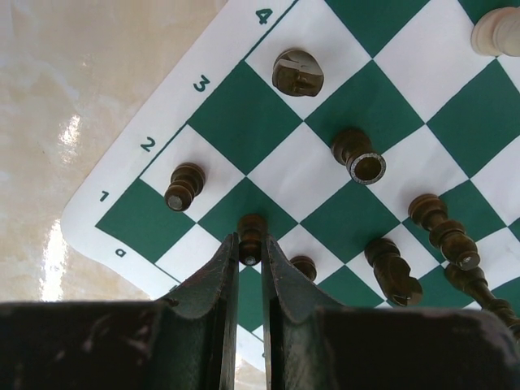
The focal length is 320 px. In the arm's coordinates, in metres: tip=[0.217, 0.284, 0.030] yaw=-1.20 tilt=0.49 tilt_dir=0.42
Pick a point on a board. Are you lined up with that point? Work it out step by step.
Board: pixel (435, 105)
Spot straight below the gripper: (252, 236)
Gap right in the image ≈ 0.079 m
Gap up in the image ≈ 0.062 m
Image right, in the arm's axes = (cos(yaw), sin(yaw)) = (cos(-1.20), sin(-1.20)) = (0.362, -0.932)
Image up, in the arm's axes = (-sin(yaw), cos(yaw)) = (0.932, 0.362)
Move = gap right × image right + gap up × image up = 0.079 × (0.362, -0.932) + 0.062 × (0.932, 0.362) = (0.086, -0.051) m
Goal = tip + move = (0.217, 0.284) + (0.086, -0.051) = (0.303, 0.233) m
Length of the move = √(0.086² + (-0.051)²) = 0.100 m
Lined up (within 0.02 m)? 0.100 ≥ 0.02, so no
